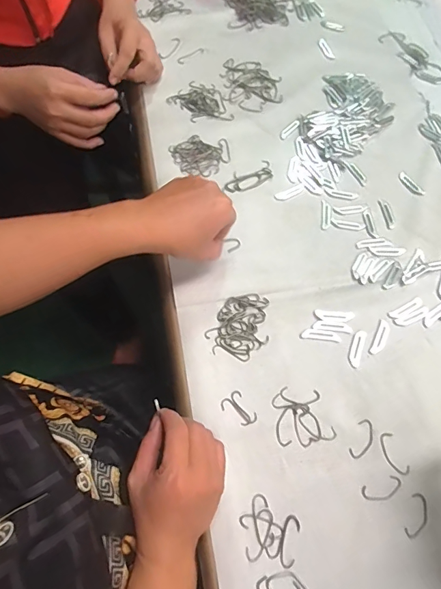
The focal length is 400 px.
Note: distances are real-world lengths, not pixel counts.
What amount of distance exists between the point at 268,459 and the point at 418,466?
0.467ft

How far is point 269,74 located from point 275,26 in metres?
0.108

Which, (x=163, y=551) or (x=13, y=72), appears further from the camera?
(x=13, y=72)

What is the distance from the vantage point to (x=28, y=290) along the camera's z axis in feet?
1.167

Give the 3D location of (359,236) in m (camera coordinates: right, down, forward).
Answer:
(0.166, -0.069, 0.483)

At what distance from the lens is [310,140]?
540 millimetres

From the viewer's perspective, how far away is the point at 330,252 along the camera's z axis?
0.476 metres

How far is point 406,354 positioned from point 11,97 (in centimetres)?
56.2

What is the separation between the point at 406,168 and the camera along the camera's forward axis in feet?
1.710

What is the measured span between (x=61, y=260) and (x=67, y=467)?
0.170m

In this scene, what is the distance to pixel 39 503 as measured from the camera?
0.796 ft

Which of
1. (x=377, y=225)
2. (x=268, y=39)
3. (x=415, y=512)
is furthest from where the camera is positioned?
(x=268, y=39)

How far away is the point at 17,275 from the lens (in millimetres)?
344

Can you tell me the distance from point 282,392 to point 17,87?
48.6 cm

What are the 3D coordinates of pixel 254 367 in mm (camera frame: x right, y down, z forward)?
(35, 76, 425)

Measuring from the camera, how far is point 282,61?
23.61 inches

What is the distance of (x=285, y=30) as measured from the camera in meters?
0.630

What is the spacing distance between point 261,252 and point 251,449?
218 millimetres

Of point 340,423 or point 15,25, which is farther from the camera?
point 15,25

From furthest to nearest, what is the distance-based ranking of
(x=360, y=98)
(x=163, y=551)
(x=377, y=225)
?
(x=360, y=98)
(x=377, y=225)
(x=163, y=551)

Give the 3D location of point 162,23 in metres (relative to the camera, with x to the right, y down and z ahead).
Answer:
(-0.090, -0.424, 0.634)

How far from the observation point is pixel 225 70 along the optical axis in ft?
1.958

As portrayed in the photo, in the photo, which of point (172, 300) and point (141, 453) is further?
point (172, 300)
